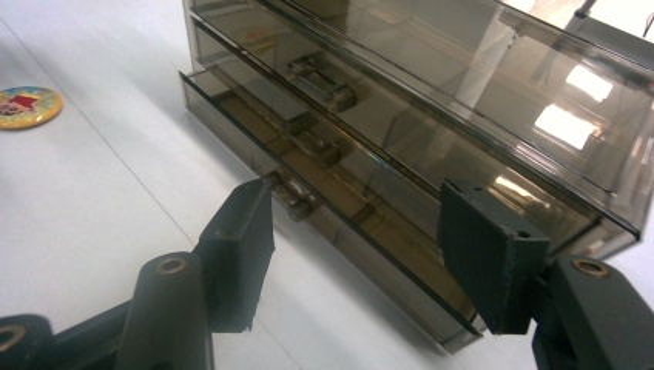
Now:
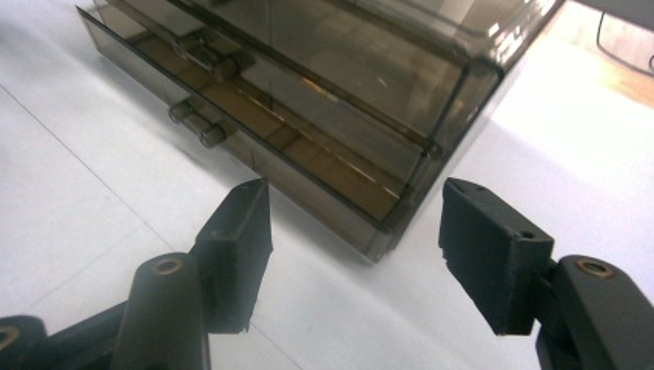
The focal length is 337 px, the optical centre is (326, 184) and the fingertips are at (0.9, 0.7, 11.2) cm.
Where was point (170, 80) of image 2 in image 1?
[260, 149]
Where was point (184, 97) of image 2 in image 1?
[273, 168]
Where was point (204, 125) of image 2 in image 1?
[292, 199]
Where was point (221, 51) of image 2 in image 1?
[324, 138]
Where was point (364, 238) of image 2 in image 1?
[439, 326]
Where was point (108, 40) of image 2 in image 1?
[197, 99]
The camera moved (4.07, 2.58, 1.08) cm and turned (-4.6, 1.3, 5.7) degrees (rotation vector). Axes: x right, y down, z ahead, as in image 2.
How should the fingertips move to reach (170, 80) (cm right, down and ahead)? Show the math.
Same point in image 1: (260, 149)
Lens distortion: small
Corrected for the turn = (260, 149) rotated by (4.6, -1.3, -5.7) degrees = (247, 128)
Disparity in x = 247 − 170 = 77 px
Pixels from centre = 247 − 326 = -79 px
Depth = (focal length × move right − pixels from centre × move ahead) / disparity = (337 × 4.07 − (-79) × 1.08) / 77 = (1371.59 − (-85.32)) / 77 = 1456.91 / 77 = 18.9 cm
Right of the camera = (x − centre x) × depth / focal length = (170 − 326) × 18.9 / 337 = -8.7 cm
Down from the camera = (y − centre y) × depth / focal length = (80 − 184) × 18.9 / 337 = -5.8 cm
Offset = (right, down, depth) − fingertips = (-8.7, -5.8, 18.9) − (0.9, 0.7, 11.2) = (-9.6, -6.5, 7.7) cm
Would the fingertips close on that exact spot? no
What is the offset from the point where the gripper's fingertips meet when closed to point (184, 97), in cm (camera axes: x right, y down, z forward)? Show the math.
Same point in image 1: (273, 168)
Lens distortion: small
Corrected for the turn = (273, 168) rotated by (4.6, -1.3, -5.7) degrees = (262, 146)
Disparity in x = 262 − 184 = 78 px
Pixels from centre = 262 − 326 = -64 px
Depth = (focal length × move right − pixels from centre × move ahead) / disparity = (337 × 4.07 − (-64) × 1.08) / 78 = (1371.59 − (-69.12)) / 78 = 1440.71 / 78 = 18.5 cm
Right of the camera = (x − centre x) × depth / focal length = (184 − 326) × 18.5 / 337 = -7.8 cm
Down from the camera = (y − centre y) × depth / focal length = (97 − 184) × 18.5 / 337 = -4.8 cm
Offset = (right, down, depth) − fingertips = (-7.8, -4.8, 18.5) − (0.9, 0.7, 11.2) = (-8.7, -5.5, 7.3) cm
Would the fingertips close on that exact spot? no
